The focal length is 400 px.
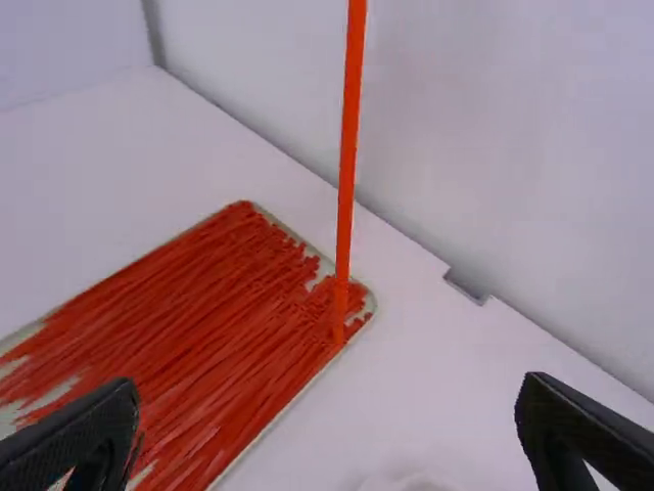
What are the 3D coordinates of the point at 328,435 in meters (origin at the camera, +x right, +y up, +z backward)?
(0.000, -0.189, -0.408)

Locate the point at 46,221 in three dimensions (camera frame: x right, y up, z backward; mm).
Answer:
(-371, 38, -523)

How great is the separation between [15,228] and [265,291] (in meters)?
0.334

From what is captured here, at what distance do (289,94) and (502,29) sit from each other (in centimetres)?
34.1

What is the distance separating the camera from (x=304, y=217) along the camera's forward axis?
598 mm

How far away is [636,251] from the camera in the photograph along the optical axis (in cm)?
42.7

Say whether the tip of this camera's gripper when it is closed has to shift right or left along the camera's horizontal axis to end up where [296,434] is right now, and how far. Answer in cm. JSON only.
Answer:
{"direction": "left", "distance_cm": 3.3}

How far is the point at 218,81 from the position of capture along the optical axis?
2.453 feet

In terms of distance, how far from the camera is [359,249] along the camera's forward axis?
0.576 m

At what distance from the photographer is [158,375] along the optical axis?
41.0 cm

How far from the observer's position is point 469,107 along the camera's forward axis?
466mm

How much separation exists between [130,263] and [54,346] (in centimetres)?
12.4

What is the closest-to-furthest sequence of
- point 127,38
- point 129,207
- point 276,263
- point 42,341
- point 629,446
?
point 629,446, point 42,341, point 276,263, point 129,207, point 127,38

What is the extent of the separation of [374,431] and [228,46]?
0.638m

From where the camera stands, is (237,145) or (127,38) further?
(127,38)

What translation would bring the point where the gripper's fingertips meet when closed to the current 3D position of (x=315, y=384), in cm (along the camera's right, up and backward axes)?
(-1.5, -11.2, -34.4)

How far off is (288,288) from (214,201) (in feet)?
0.634

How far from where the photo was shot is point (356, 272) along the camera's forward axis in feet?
1.802

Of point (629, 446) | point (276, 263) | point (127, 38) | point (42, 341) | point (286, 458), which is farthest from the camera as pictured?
point (127, 38)

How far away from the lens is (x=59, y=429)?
69 millimetres

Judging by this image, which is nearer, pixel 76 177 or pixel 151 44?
pixel 76 177

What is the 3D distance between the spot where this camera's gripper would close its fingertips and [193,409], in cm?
35.1

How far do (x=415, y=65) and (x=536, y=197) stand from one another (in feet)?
0.702

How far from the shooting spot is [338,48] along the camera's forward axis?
542mm

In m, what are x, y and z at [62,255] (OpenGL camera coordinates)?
(-0.330, -0.006, -0.493)

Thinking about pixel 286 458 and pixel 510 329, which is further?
pixel 510 329

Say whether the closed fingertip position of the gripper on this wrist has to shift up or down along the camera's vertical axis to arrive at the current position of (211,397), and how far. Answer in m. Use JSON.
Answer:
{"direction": "down", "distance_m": 0.114}
